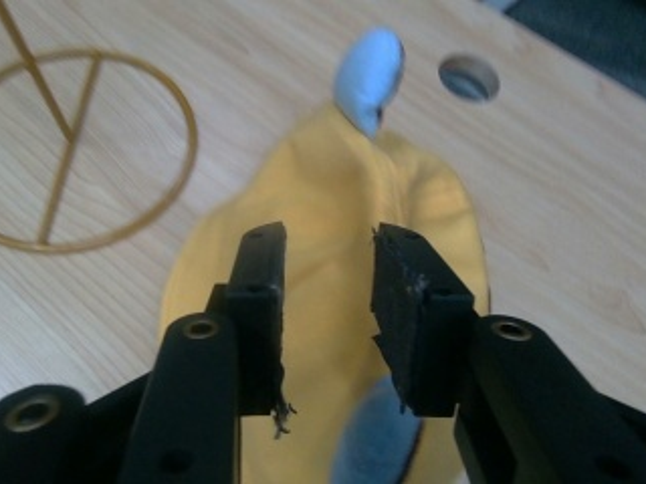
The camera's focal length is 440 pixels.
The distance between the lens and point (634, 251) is 0.316 m.
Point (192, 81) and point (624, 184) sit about 0.325 m from each other.
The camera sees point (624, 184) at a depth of 0.339 m.
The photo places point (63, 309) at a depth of 0.234 m.
